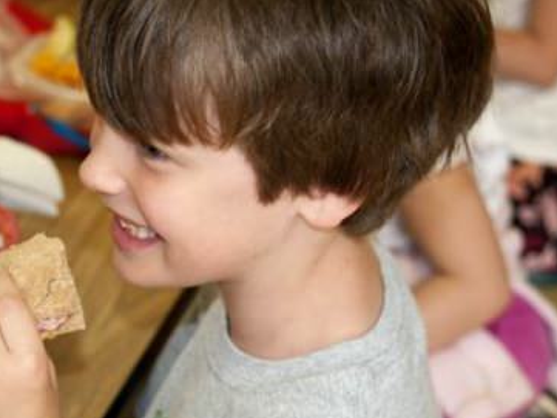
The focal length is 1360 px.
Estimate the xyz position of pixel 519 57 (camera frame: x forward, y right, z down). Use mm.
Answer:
(2203, 384, -242)

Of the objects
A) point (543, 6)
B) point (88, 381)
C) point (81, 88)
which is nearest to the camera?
point (88, 381)

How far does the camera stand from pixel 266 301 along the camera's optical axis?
1.02 m

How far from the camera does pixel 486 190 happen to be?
168 centimetres

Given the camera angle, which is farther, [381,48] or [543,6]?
[543,6]

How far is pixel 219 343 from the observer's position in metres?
1.07

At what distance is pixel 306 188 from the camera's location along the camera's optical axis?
0.96 m

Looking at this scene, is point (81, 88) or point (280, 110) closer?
point (280, 110)

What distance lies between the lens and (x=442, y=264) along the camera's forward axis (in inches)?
55.4

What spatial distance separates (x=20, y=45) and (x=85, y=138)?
0.24 m

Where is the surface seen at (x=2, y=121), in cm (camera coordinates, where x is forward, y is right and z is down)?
(143, -29, -9)

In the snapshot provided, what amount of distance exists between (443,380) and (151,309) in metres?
0.46

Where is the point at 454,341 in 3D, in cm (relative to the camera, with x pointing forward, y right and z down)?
(151, 19, 15)

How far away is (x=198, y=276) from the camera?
3.24 feet

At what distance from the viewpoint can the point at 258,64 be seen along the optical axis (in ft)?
2.89

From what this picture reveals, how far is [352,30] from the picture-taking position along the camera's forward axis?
0.89 metres

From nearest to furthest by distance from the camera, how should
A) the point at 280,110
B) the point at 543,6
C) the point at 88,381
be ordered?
the point at 280,110, the point at 88,381, the point at 543,6

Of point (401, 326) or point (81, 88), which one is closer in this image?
point (401, 326)

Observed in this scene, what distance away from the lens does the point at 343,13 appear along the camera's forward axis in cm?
88

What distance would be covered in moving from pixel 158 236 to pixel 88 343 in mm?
201

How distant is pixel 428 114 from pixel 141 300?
0.38 metres

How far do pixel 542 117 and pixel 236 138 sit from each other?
1592 mm

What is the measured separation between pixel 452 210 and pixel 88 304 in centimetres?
39
